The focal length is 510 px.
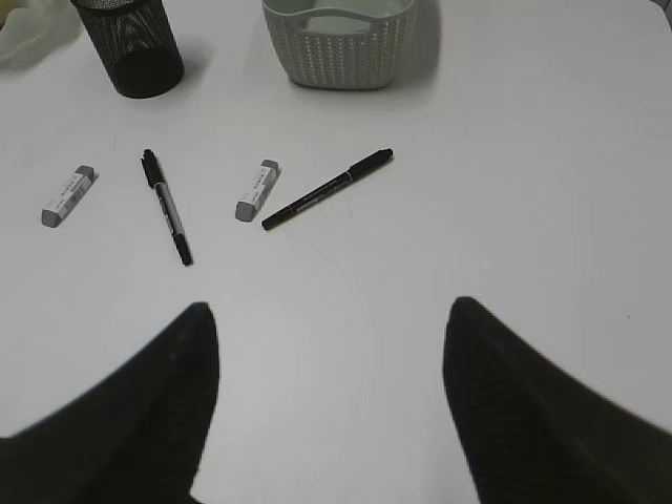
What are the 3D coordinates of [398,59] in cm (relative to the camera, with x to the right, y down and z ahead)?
(5.8, -16.9, 50.2)

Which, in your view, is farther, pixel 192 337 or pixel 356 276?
pixel 356 276

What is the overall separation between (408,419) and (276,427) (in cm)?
8.6

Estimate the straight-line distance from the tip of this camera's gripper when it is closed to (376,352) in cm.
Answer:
25.1

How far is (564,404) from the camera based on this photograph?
0.077 m

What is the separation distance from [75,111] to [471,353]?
1.790 ft

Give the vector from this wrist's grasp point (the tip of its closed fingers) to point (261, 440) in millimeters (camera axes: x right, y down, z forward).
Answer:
(-48, 108, 213)

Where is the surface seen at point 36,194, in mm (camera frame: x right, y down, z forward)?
(-273, -35, 470)

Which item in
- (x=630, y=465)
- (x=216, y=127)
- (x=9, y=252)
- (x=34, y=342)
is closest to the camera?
(x=630, y=465)

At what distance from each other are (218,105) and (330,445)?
35.2 centimetres

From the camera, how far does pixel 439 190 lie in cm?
44.6

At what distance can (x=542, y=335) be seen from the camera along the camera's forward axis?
36.4 cm

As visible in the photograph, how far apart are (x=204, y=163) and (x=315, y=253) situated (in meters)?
0.150

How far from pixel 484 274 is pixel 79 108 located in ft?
1.430

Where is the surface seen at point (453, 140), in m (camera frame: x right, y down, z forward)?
(0.107, -0.086, 0.481)

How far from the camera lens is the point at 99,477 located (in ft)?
0.206

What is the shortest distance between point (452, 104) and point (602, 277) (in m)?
0.218

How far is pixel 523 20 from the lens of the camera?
583 mm

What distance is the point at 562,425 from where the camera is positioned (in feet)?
0.234

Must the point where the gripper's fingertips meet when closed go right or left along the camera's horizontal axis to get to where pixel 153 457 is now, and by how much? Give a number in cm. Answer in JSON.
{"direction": "left", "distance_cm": 2.8}

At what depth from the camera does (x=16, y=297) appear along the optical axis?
40.8 centimetres

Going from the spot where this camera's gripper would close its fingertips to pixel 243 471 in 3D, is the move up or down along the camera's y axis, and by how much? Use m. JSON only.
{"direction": "down", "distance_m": 0.123}

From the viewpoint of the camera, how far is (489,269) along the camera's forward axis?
397 millimetres

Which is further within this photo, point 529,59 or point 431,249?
point 529,59

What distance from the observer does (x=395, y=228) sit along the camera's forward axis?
0.425 meters

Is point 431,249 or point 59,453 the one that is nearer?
point 59,453

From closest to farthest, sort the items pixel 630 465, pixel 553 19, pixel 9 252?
1. pixel 630 465
2. pixel 9 252
3. pixel 553 19
